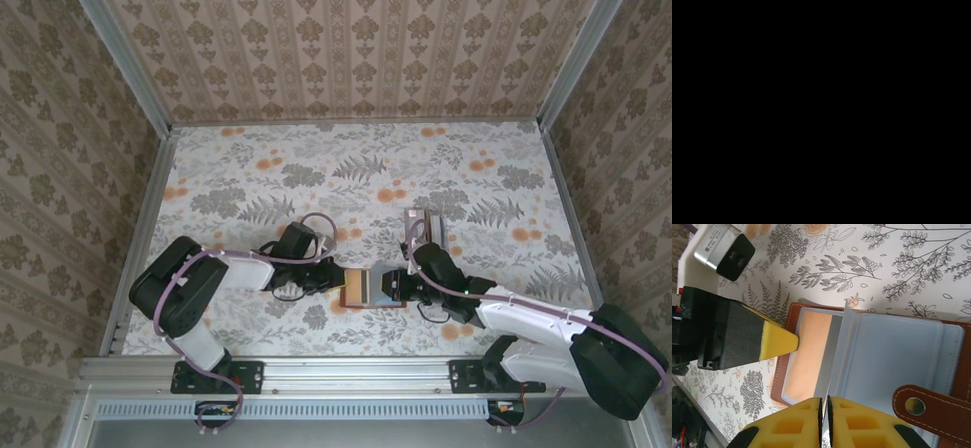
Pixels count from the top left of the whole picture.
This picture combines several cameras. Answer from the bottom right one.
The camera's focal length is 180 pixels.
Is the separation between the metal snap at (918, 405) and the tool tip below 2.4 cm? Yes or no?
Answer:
No
